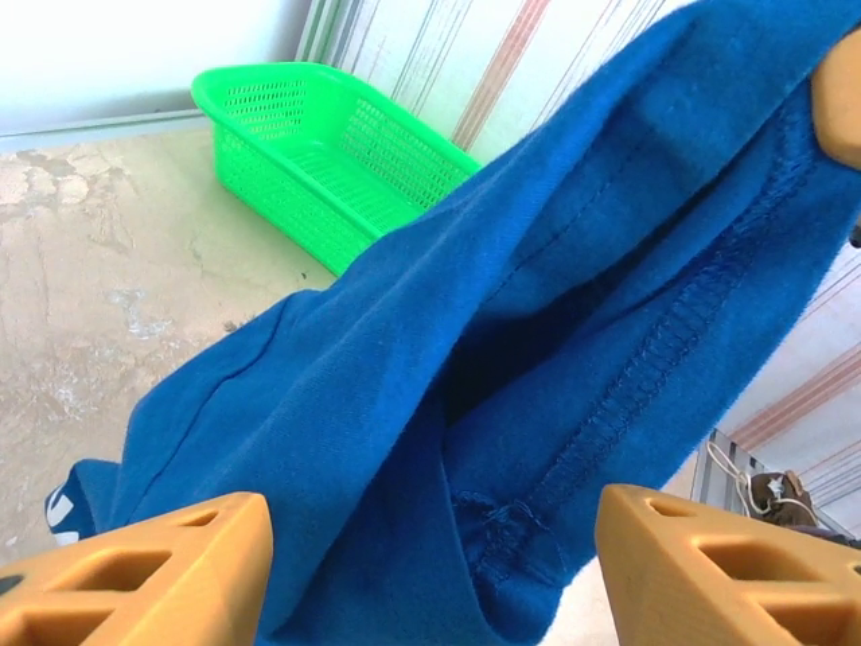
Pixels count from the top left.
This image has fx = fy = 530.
The blue cloth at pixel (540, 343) is located 4 centimetres from the end effector's fingertips.
